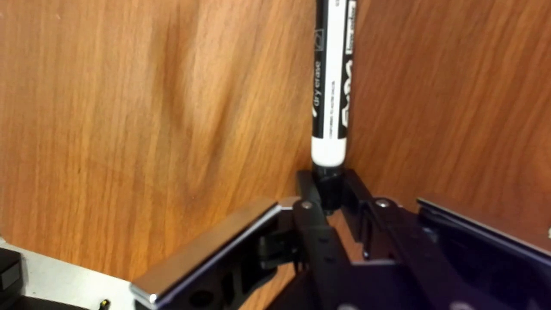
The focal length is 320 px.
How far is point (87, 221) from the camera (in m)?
0.197
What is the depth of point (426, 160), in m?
0.160
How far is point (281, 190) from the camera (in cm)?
17.4
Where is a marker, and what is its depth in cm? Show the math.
Pixel: (332, 126)
Edges: (313, 86), (349, 88)
Apparent size = sqrt((349 - 313)**2 + (88 - 86)**2) = 36 px
Real size ~ 1.6 cm
Depth = focal length * real size / apparent size = 320 * 1.6 / 36 = 14.2 cm
